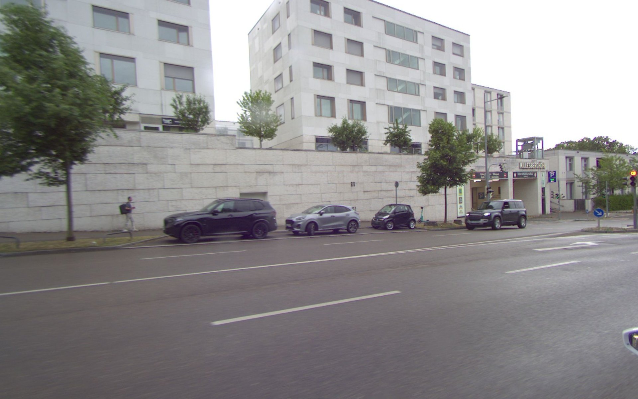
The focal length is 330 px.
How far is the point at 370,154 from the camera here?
1094 inches

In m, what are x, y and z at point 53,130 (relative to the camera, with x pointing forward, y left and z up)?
(11.57, 9.48, 2.41)

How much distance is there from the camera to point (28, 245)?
35.8 feet

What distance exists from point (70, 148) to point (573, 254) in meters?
17.6

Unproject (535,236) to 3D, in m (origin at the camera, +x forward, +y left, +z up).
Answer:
(13.35, -8.75, -1.36)

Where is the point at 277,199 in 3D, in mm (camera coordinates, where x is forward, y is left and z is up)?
(23177, 3097, 192)

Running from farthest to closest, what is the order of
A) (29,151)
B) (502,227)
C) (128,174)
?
(502,227) > (128,174) > (29,151)

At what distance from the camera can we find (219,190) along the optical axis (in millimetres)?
21009

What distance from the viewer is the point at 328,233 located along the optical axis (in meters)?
16.5

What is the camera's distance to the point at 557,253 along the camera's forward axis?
9328 mm

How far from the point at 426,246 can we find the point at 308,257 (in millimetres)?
4197

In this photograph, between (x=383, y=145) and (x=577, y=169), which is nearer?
(x=383, y=145)

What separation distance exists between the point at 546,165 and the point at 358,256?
162 ft

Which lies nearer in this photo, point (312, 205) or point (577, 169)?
point (312, 205)

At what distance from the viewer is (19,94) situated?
33.4ft

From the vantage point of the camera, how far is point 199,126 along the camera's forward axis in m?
25.0

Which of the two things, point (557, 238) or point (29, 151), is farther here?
point (557, 238)

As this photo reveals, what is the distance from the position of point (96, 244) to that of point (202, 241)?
11.6 ft

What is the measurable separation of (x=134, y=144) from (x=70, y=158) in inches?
237

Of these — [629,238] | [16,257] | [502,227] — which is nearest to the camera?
[16,257]

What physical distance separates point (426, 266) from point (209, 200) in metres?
16.4

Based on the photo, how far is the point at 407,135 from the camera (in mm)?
37119

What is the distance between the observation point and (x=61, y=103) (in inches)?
416
